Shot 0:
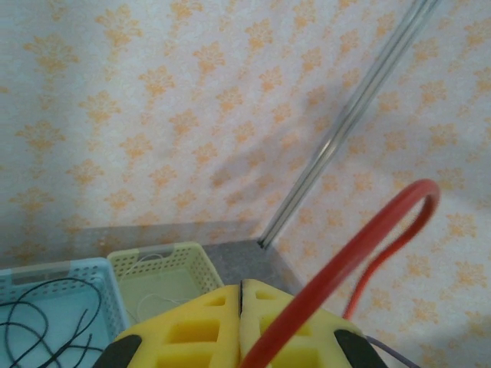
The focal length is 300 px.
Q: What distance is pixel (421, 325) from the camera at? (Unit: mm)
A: 637
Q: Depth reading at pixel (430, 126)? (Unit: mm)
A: 631
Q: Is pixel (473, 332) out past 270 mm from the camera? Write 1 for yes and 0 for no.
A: 1
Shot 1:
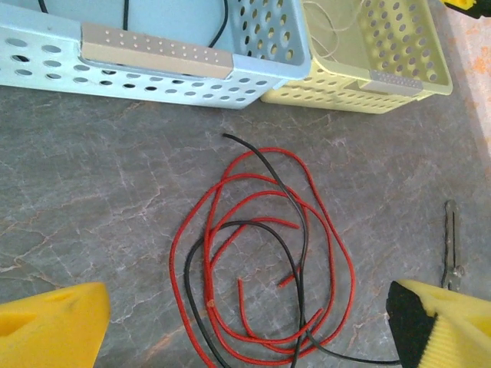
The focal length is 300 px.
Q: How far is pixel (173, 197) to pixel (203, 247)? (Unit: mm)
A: 44
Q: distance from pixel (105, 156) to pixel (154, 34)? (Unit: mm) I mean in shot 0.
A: 215
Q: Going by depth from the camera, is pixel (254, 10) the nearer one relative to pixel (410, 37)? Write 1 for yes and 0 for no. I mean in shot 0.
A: 1
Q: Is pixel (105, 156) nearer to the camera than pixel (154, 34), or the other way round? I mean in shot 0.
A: pixel (154, 34)
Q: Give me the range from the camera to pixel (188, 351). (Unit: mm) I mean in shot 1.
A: 207
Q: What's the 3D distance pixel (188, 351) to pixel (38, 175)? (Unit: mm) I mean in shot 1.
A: 151
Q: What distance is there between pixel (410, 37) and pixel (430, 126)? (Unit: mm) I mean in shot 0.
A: 201
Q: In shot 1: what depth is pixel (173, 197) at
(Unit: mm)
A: 227
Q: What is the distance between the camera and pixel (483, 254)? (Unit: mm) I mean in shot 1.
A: 445
